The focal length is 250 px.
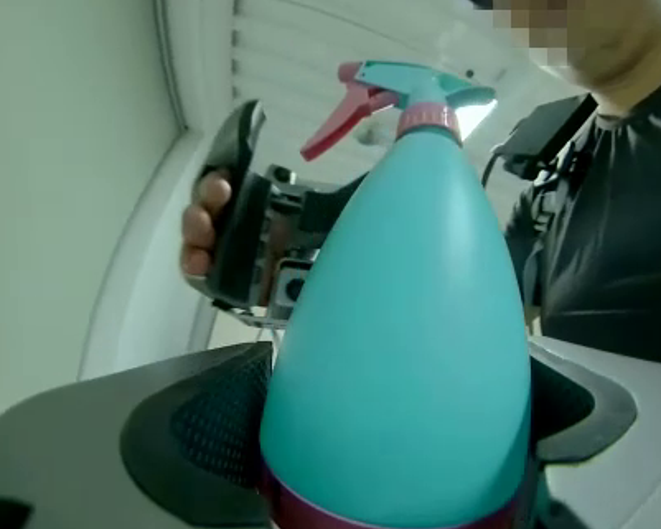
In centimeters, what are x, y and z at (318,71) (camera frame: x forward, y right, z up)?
(152.0, -14.8, 140.0)

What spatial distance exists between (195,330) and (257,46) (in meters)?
2.56

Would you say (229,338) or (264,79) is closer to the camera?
(264,79)

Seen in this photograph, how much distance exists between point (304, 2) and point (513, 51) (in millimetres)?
1412

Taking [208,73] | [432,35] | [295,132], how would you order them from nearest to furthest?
[432,35]
[208,73]
[295,132]

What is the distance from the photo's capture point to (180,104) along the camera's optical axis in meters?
1.63

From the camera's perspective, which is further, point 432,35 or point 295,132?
point 295,132

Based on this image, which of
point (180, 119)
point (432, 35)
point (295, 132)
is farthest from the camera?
point (295, 132)

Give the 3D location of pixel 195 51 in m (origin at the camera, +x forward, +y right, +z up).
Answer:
(1.185, -0.934, 1.263)

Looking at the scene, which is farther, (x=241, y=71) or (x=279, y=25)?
(x=241, y=71)

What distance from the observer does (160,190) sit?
5.531 feet

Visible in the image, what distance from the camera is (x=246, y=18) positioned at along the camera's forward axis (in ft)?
3.86

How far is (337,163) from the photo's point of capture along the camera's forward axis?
101.12 inches

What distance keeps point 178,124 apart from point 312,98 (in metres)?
1.13

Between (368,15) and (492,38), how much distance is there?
817 mm

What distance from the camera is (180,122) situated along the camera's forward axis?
1.77 m

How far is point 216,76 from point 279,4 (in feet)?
2.34

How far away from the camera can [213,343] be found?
6.885 feet

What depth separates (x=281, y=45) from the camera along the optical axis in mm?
1351

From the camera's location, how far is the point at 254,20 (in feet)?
3.89

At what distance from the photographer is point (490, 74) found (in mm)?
1182

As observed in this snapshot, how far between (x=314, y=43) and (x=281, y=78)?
42.2 cm

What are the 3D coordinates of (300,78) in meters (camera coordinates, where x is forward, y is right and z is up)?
(1.604, -0.290, 1.397)
